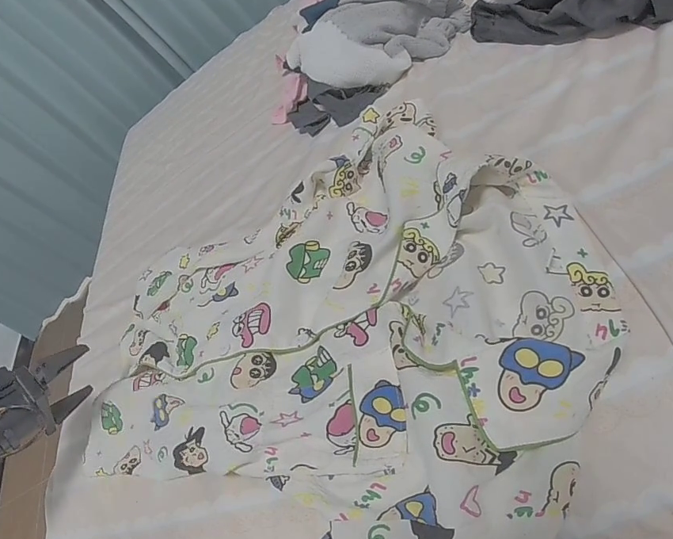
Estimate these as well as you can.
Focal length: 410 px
Query: Give an estimate of the distance between the surface at (80, 290) and the surface at (363, 395). Give it in millimeters.
Result: 2093 millimetres
Query: Say how far the surface at (181, 358) is from the surface at (228, 238). Give it in millimeters.
Result: 193 millimetres
Query: How far does the surface at (228, 238) lie from the point of view of this shot in millimeters?
Result: 560 millimetres
Query: Give the depth of the surface at (181, 358) relative to the camera. Give it in millimeters.
Result: 435 millimetres
